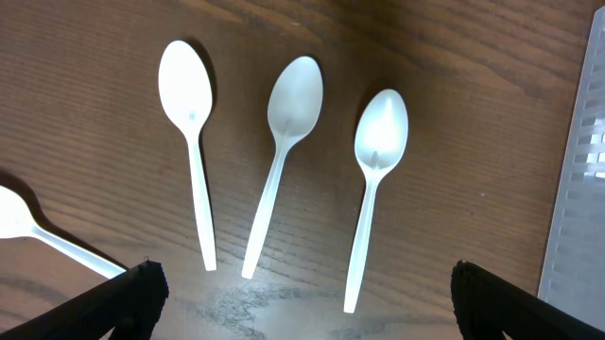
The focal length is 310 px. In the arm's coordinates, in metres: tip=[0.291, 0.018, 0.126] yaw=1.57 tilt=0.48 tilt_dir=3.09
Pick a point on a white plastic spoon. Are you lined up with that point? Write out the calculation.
White plastic spoon: pixel (183, 80)
Spot straight below the gripper: (298, 218)
Gap right in the image: about -0.085 m
Gap up in the image: about 0.100 m
Image right, in the arm's axes = (cos(yaw), sin(yaw)) = (cos(1.57), sin(1.57)) = (0.001, 1.000)
Image up, in the arm's axes = (-sin(yaw), cos(yaw)) = (-1.000, 0.001)
Move = gap right * image right + gap up * image up = -0.085 * (0.001, 1.000) + 0.100 * (-1.000, 0.001) = (-0.100, -0.085) m
New position = tip + move = (0.291, 0.018) + (-0.100, -0.085) = (0.191, -0.067) m
Length of the move = sqrt((-0.100)^2 + (-0.085)^2) = 0.131 m
Lined up (within 0.02 m)? 0.131 >= 0.02, so no
